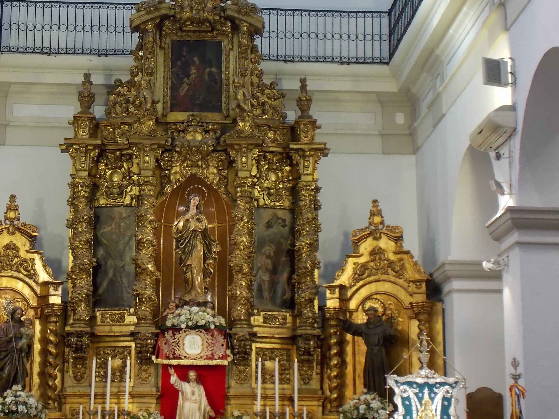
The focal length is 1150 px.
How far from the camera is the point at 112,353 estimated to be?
589 inches

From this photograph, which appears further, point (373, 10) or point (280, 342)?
point (373, 10)

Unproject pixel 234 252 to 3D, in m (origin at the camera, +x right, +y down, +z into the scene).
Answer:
(-0.59, 0.57, 15.13)

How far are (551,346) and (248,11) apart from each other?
6.70 m

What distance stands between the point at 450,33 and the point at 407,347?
13.4 feet

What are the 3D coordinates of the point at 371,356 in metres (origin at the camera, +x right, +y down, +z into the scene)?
(1.19, 1.91, 14.90)

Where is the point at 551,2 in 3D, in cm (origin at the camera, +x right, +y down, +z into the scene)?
(251, -191, 1075)

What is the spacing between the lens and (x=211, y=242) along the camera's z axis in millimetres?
15330

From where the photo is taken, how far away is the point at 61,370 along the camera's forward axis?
591 inches

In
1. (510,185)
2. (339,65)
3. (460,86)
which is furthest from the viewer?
(339,65)

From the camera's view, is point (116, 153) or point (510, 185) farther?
point (116, 153)

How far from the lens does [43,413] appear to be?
14.2 m

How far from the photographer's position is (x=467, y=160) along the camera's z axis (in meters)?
14.1

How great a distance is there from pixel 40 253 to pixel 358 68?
547 centimetres

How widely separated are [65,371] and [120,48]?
5211 millimetres

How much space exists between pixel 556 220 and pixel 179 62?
6286 millimetres

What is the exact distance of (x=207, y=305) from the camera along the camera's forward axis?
48.7 feet

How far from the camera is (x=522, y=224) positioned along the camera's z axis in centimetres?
1170

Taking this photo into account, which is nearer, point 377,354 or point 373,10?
point 377,354

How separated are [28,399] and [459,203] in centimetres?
590

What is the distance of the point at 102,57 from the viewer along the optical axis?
1686cm

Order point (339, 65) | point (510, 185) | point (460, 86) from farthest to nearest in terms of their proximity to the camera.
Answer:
point (339, 65) > point (460, 86) > point (510, 185)

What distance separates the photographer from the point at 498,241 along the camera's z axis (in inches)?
500
